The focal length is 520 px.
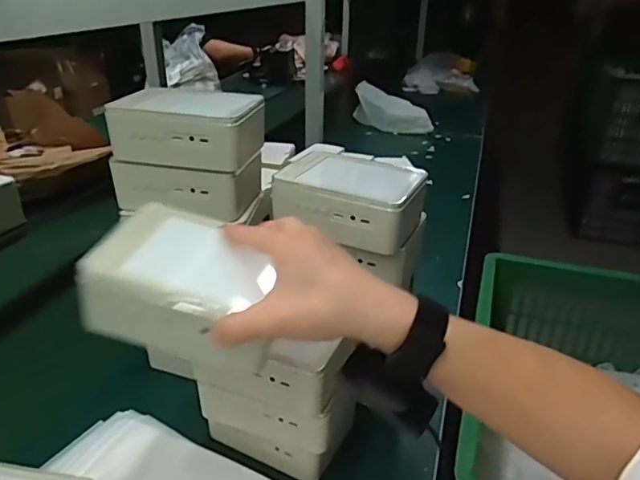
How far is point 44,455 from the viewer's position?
0.565 m

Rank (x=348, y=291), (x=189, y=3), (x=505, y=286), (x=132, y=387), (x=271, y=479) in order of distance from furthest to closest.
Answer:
(x=189, y=3), (x=505, y=286), (x=132, y=387), (x=271, y=479), (x=348, y=291)

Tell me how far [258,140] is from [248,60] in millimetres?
1727

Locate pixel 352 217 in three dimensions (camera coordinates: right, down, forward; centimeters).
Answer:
(3.1, -2.1, 50.4)

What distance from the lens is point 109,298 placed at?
36.5cm

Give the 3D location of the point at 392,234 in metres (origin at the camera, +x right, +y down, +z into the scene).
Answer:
(0.069, -0.005, 0.494)

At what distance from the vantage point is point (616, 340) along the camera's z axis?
80.8 cm

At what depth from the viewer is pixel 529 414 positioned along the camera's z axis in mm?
322

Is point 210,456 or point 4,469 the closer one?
point 4,469

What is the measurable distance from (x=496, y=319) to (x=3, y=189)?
908 mm

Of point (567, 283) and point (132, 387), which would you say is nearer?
point (132, 387)

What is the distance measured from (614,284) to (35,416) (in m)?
0.783

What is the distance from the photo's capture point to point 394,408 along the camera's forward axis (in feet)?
1.157

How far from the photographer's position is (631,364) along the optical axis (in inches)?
31.87

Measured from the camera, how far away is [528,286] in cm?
84.3

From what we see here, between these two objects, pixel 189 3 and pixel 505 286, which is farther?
pixel 189 3

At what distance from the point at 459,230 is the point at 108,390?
0.817m

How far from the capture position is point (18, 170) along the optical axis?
1.056 m

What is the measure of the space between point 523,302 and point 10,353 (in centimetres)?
73.1

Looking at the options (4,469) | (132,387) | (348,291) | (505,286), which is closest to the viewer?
(348,291)

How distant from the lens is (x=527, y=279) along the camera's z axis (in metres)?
0.833

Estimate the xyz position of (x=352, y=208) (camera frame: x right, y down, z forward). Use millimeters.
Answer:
(32, -30, 500)

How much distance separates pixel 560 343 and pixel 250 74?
1.869m
